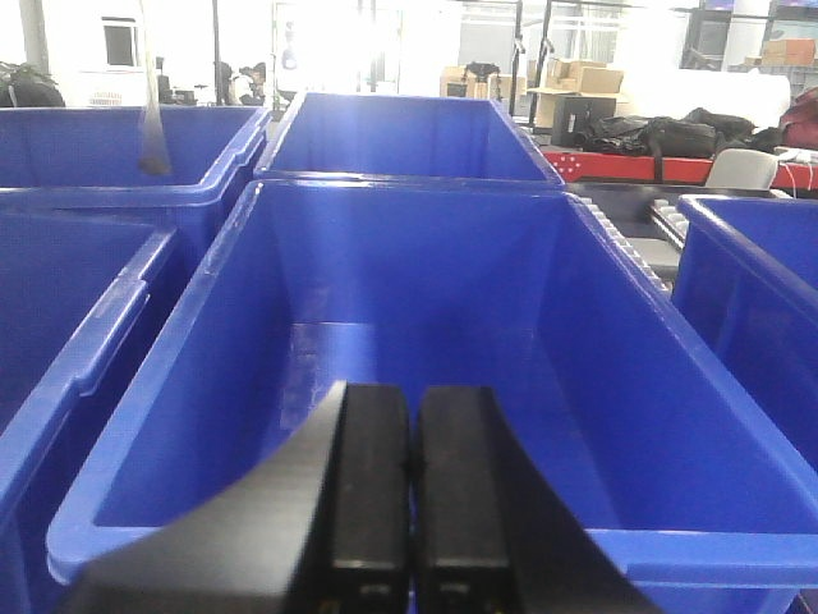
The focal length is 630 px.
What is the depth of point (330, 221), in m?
0.661
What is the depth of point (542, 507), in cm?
8.3
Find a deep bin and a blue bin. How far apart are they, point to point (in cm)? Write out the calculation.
Deep bin: at (410, 287), depth ≈ 69.8 cm
Blue bin: at (330, 134), depth ≈ 109.5 cm
Offset across the image ≈ 28.9 cm
Depth offset = 109.5 − 69.8 = 39.7 cm
Total distance = √(offset across the image² + depth offset²) = √(28.9² + 39.7²) = 49.1 cm
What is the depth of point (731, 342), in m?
0.586
